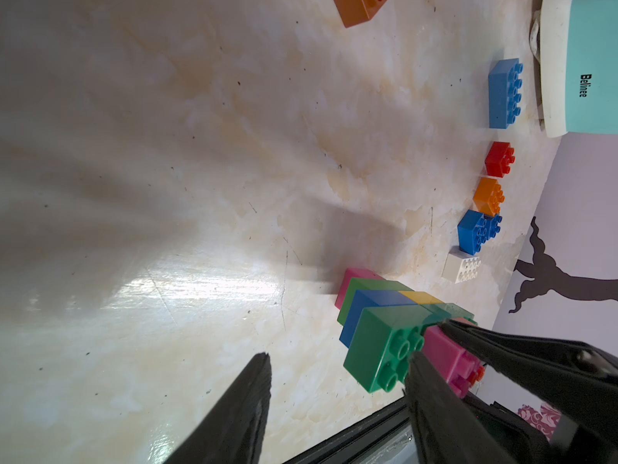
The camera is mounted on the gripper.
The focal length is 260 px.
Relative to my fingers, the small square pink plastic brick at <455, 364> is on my right.
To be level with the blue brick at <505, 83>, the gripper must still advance 25 cm.
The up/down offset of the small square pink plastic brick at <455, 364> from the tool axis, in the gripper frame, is 3 cm down.
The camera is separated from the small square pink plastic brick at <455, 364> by 13 cm.
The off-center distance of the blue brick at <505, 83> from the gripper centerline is 18 cm to the right.
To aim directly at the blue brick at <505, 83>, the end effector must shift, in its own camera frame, up.
